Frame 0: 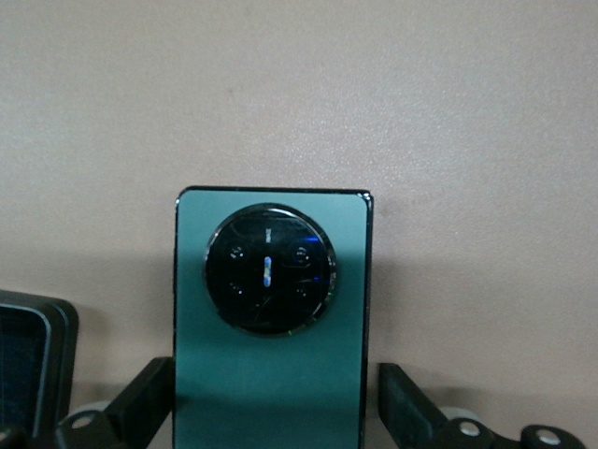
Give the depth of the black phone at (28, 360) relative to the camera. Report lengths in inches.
5.2

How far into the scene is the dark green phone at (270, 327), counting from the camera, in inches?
4.9

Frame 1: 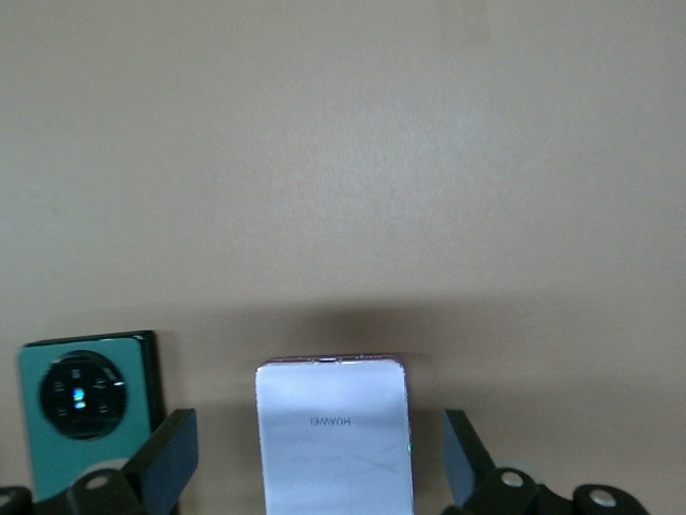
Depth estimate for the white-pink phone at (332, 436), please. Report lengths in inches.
7.4

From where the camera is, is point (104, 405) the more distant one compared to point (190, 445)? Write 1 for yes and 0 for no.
1

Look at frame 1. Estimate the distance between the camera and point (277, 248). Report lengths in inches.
8.5

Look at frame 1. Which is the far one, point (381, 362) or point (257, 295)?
point (257, 295)

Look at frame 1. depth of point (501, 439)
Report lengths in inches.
8.4

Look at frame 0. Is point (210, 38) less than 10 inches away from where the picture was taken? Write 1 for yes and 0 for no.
1

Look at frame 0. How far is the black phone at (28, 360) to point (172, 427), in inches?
2.3

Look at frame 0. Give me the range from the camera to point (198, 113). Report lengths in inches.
5.4

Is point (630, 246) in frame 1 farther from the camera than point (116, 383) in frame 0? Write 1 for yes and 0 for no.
1

